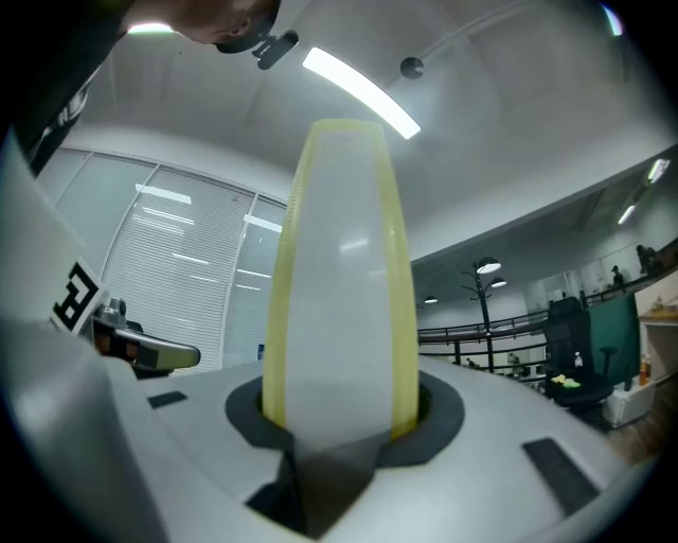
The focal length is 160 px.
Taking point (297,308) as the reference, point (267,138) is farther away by 154.6 centimeters.
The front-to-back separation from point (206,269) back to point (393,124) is 17.4 centimeters.
